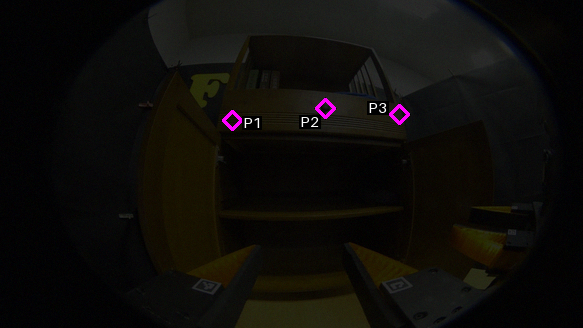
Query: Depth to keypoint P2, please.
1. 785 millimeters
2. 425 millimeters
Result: 2.
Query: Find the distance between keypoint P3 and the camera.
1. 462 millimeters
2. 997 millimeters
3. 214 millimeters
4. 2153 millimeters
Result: 1.
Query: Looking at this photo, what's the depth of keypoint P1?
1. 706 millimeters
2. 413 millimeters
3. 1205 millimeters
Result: 2.
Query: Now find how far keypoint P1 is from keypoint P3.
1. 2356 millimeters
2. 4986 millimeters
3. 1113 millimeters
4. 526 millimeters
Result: 4.
